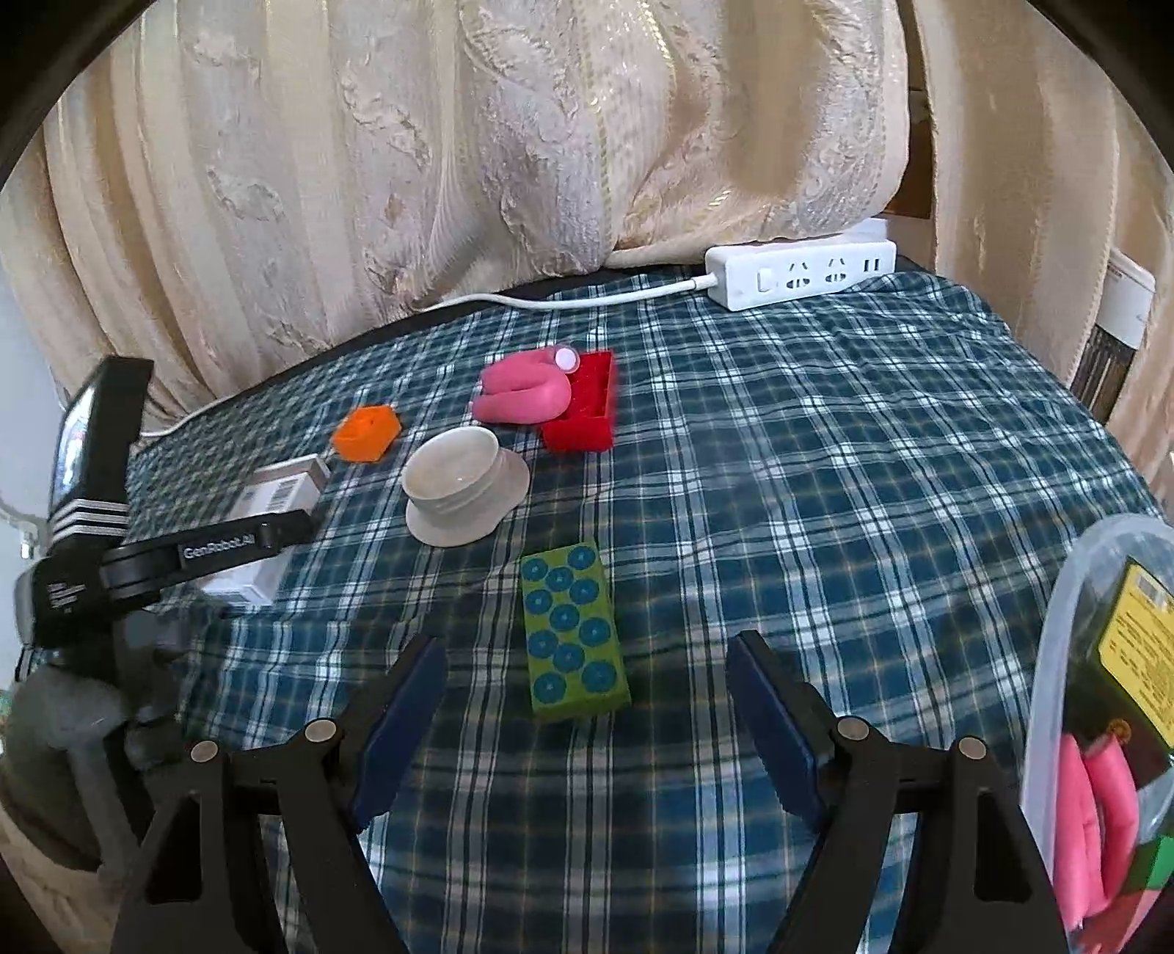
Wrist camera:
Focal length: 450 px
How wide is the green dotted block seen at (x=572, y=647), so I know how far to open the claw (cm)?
2.9
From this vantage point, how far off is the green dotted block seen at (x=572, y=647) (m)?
0.138
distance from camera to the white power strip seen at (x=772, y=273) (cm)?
27.7
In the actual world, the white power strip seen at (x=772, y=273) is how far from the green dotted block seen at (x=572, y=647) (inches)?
11.6
